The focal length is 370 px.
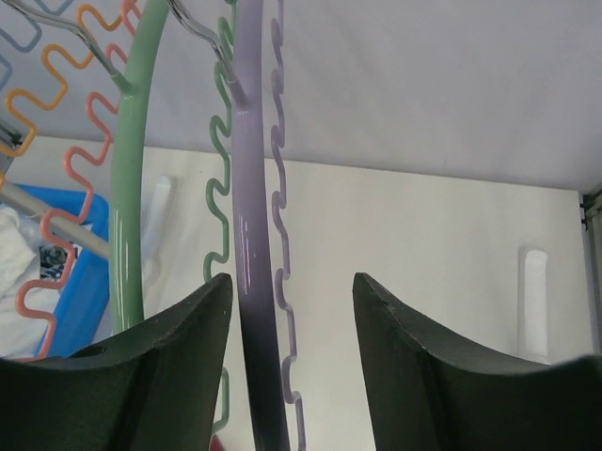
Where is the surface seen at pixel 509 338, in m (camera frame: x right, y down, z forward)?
(0.300, 0.158, 0.525)

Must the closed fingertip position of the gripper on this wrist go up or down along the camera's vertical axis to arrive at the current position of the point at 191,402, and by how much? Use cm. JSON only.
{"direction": "down", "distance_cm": 2.4}

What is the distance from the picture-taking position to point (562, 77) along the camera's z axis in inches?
17.10

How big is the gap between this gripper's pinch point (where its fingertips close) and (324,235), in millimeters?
478

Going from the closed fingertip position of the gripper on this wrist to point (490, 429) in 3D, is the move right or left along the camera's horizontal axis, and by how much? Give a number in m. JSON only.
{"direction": "right", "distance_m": 0.029}

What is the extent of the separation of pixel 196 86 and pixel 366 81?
26.8cm

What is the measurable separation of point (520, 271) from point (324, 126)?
378 millimetres

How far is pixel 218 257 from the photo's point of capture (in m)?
0.626

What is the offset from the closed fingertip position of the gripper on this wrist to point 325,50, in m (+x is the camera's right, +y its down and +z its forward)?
(0.036, -0.250, 0.322)

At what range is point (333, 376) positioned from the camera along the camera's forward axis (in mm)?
534

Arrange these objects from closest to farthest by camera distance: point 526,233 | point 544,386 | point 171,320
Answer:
point 544,386 < point 171,320 < point 526,233

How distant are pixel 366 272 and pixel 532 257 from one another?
24.8 cm

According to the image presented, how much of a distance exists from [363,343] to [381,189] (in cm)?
54.8

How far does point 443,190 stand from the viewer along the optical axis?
0.633m

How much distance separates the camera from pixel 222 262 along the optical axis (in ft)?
2.040

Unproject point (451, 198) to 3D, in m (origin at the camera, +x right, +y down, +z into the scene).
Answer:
(0.257, -0.051, 0.624)

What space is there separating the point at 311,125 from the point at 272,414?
0.538 m

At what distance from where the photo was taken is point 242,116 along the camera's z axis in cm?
13.1

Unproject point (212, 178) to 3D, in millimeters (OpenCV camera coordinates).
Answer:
(-169, -96, 700)

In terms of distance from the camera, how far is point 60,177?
0.749m

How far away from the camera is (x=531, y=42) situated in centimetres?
40.4

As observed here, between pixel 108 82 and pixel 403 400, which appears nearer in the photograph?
pixel 403 400

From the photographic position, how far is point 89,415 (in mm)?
53

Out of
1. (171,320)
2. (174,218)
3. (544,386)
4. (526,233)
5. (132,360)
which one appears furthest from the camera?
(174,218)

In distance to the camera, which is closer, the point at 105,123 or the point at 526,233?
the point at 526,233

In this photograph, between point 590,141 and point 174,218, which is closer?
point 590,141

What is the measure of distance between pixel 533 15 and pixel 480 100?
4.73 inches
